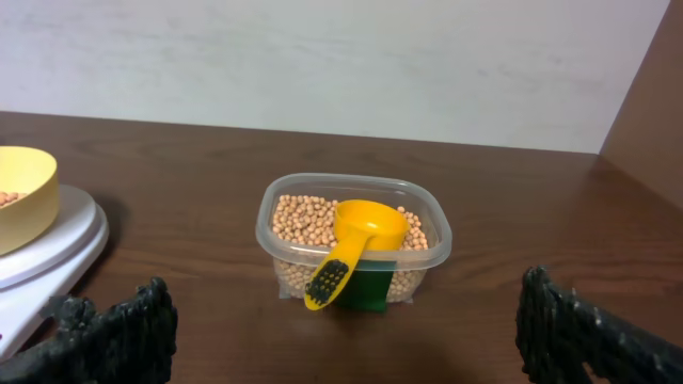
Check: the pale yellow bowl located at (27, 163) lies to the left of the end effector?
(a) Yes (b) No
=> (a)
Is the yellow scoop located at (370, 217) located on the left relative to the gripper in this image?
(a) Yes (b) No
=> (b)
Give the along-axis distance from the fingertip plane to the pale yellow bowl.
(a) 0.219 metres (b) 0.464 metres
=> (a)
